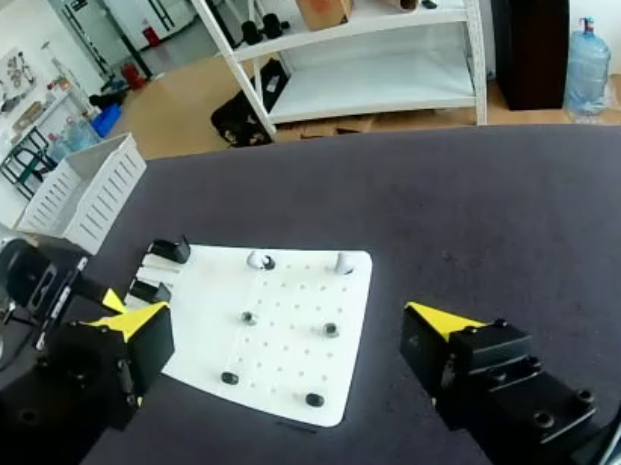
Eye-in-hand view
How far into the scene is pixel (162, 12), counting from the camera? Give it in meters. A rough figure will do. 2.80 m
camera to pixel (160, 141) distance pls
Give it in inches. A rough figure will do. 93 in
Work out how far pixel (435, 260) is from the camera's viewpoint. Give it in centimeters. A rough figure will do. 27 cm
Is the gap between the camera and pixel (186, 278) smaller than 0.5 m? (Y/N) Y
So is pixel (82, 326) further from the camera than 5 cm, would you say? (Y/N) Y
